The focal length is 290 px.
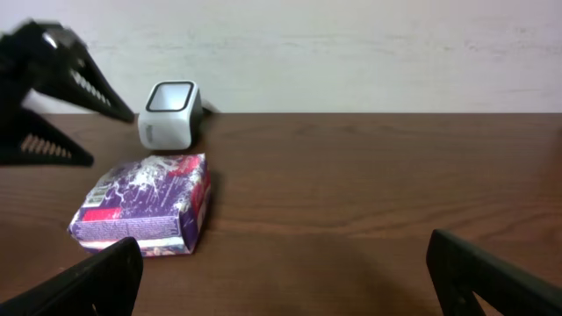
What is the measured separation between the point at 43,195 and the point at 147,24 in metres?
0.347

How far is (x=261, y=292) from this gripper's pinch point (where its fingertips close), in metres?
0.185

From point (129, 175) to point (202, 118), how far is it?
29.8 cm

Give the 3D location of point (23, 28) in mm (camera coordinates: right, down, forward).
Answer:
(-188, -95, 209)

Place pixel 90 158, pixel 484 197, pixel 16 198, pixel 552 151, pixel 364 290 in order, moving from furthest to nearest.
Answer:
pixel 552 151, pixel 16 198, pixel 484 197, pixel 90 158, pixel 364 290

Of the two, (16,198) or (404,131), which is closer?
(16,198)

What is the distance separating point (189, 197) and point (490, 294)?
26.4 cm

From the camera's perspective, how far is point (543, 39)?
513 mm

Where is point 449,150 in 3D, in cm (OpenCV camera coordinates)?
(27.7, -1.0, 45.9)

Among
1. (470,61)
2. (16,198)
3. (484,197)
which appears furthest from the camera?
(470,61)

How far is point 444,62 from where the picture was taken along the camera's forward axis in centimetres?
54.2

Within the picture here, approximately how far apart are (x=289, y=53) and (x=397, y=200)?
0.343 meters

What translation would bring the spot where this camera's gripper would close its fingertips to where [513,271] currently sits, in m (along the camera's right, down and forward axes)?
(0.055, -0.008, -0.029)

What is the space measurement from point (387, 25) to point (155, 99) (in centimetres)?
43.4

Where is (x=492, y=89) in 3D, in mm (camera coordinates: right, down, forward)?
(427, -135, 563)

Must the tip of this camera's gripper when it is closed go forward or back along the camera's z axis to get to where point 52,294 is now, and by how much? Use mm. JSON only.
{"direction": "back", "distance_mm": 33}

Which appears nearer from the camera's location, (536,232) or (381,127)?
(536,232)

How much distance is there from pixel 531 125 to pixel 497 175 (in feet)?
0.760

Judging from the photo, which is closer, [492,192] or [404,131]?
[492,192]

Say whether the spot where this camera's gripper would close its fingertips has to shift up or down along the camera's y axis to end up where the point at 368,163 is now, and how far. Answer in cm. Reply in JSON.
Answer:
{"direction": "up", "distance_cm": 2.4}

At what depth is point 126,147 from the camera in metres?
0.499

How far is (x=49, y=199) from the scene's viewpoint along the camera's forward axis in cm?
38.0

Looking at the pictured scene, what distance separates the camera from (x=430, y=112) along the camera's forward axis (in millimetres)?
593

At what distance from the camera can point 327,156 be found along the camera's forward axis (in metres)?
0.453

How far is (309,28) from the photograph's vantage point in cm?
52.4

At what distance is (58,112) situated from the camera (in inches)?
25.40

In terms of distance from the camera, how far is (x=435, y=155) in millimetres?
444
